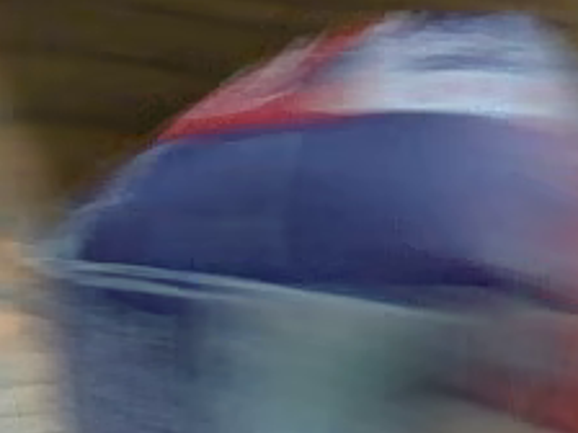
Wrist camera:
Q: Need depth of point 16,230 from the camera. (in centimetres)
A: It's roughly 17.5 centimetres from the lens.
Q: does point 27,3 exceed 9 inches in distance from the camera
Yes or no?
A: no
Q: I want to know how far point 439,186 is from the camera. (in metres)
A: It's about 0.113 metres away.
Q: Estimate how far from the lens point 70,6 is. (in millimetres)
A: About 180 millimetres.
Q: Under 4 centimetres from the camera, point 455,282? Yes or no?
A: no
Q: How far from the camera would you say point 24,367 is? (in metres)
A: 0.176 metres from the camera.
